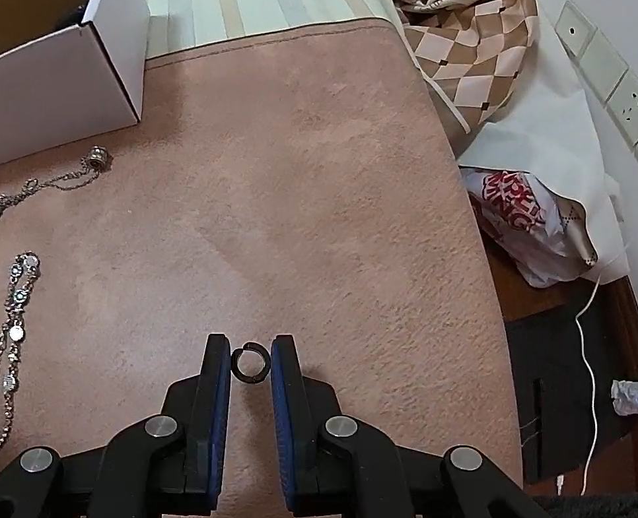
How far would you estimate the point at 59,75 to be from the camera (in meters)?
0.148

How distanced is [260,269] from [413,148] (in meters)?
0.094

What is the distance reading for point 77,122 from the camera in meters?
0.178

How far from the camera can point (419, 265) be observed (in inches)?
6.51

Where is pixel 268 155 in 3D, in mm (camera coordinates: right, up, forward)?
(-23, 48, 185)

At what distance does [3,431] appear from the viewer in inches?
5.02

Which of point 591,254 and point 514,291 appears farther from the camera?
point 514,291

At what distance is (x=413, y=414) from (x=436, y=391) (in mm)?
12

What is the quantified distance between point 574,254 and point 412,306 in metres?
0.493

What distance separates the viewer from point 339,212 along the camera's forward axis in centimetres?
17.4

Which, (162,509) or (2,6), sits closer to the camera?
(162,509)

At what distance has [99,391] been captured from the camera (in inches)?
5.50

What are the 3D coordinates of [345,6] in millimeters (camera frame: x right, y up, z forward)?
(24, 169, 239)

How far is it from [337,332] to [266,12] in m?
0.212

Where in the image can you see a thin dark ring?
(251, 363)

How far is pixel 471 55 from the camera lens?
578 mm

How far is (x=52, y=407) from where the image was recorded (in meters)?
0.135

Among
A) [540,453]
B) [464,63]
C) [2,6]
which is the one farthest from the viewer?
[464,63]
